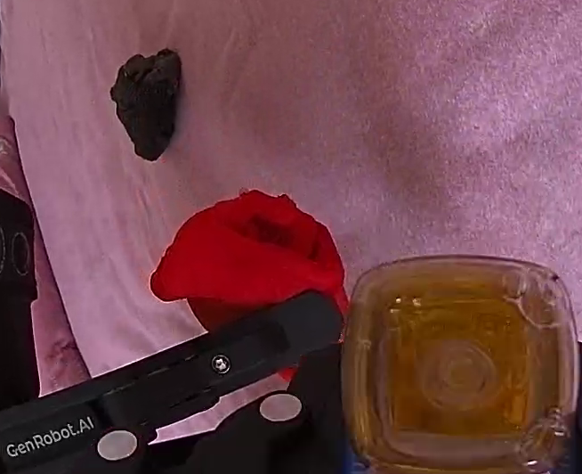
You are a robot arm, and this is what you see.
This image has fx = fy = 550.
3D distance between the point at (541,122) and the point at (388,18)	8.6 cm
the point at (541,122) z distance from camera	18.0 cm
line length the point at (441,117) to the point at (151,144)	23.8 cm
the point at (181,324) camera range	48.6 cm
